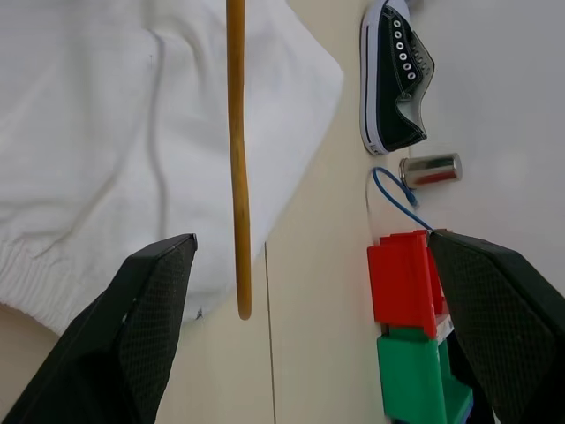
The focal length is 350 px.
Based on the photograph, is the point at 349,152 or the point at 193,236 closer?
the point at 193,236

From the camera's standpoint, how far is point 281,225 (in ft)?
1.060

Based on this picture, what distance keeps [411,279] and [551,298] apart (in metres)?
0.376

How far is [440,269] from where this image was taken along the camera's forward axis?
97mm

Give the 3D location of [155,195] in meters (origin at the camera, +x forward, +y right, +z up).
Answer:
(0.202, -0.071, 0.010)

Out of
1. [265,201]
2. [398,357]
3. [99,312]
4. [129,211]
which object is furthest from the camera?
[398,357]

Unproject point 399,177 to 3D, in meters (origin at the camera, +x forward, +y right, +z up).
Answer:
(0.558, 0.193, 0.056)

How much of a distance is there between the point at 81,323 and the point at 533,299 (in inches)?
3.16

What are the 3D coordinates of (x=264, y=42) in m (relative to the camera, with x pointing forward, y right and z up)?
(0.312, -0.012, 0.152)

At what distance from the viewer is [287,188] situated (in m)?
0.299

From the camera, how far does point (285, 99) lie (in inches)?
12.88

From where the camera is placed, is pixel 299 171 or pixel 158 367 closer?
pixel 158 367

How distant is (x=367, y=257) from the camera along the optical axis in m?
0.457

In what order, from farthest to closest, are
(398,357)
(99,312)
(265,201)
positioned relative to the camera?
(398,357)
(265,201)
(99,312)

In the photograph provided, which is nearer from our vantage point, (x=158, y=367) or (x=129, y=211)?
(x=158, y=367)

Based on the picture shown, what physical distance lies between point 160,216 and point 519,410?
18.2cm

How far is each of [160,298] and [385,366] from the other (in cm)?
44.6

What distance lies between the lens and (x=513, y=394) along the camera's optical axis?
0.066 meters

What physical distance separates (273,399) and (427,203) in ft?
1.386

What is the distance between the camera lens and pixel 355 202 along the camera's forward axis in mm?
444

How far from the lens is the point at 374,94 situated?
1.526 feet

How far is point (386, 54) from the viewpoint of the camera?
47.7cm

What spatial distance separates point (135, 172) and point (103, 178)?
1.8 cm
